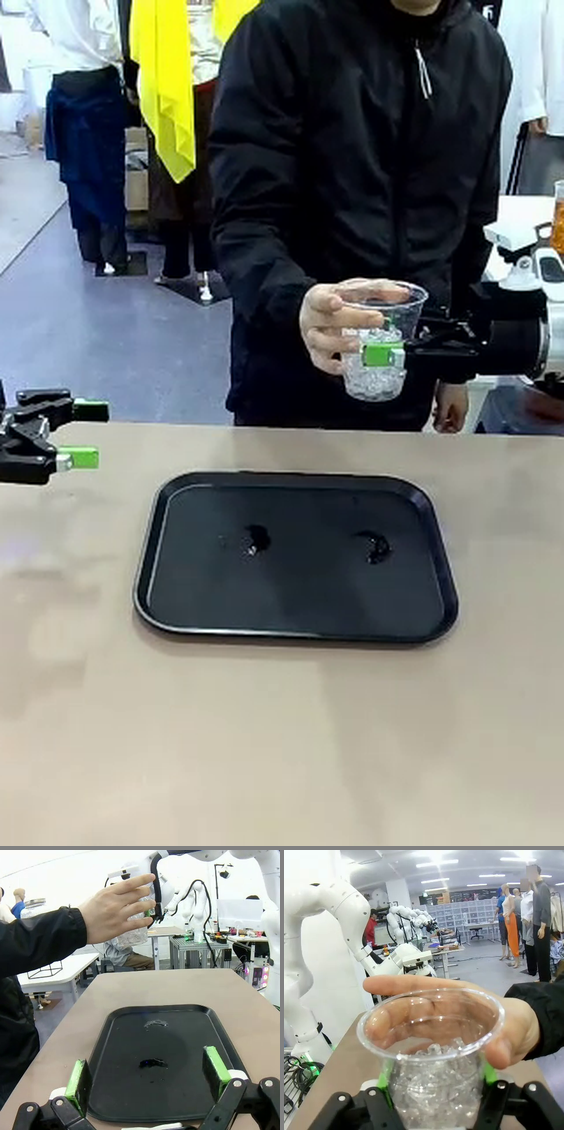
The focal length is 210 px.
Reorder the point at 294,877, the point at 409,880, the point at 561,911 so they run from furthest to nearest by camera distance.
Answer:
the point at 409,880, the point at 561,911, the point at 294,877

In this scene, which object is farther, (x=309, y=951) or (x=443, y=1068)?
(x=309, y=951)

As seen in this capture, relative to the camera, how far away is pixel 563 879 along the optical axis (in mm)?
5376

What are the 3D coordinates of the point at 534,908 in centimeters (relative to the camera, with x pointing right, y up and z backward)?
(154.4, 114.8, -249.2)

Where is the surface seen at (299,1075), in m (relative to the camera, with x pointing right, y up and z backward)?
(-0.464, -0.315, -0.635)

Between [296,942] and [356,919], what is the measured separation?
23.9 centimetres

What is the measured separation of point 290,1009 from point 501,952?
4.955 m

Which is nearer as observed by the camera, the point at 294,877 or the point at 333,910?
the point at 333,910

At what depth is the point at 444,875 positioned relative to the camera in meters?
5.200

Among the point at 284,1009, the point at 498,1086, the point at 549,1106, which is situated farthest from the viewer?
the point at 284,1009

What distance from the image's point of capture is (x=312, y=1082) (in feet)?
2.059

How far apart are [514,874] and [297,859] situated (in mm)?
5764

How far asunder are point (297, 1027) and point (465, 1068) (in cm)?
75.6

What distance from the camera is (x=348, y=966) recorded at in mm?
1671

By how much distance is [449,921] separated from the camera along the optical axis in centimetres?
561.0

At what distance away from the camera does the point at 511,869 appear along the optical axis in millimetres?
5058

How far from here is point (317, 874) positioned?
1.414m

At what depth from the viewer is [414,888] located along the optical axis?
17.470ft

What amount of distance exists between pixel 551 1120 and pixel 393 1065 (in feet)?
0.260

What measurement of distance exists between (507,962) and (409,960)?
4.035 metres

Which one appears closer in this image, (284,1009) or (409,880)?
(284,1009)

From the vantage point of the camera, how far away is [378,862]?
3.723 metres

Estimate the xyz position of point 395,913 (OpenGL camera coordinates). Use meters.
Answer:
(-0.384, 1.029, -2.653)
